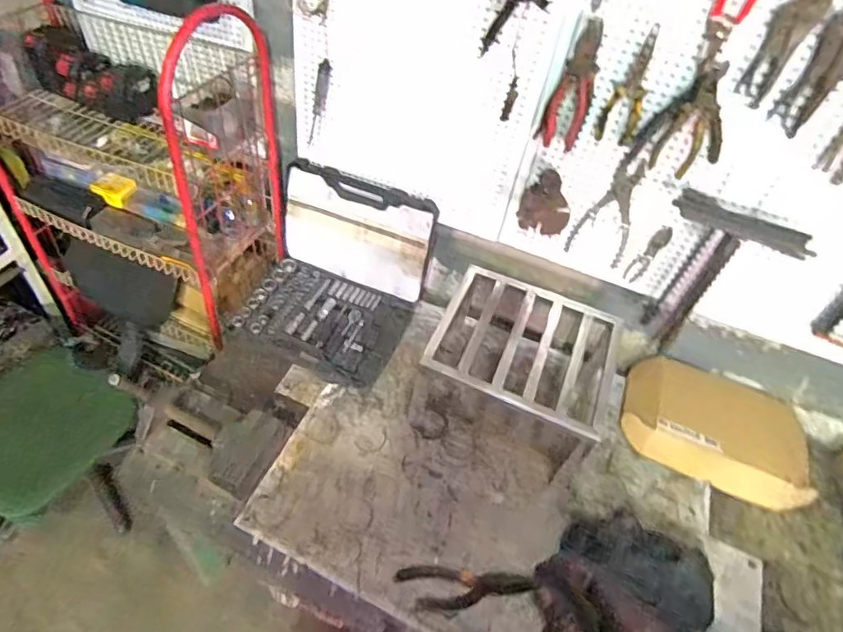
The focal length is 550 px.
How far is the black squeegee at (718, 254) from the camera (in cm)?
100.5
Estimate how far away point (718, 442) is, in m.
1.128
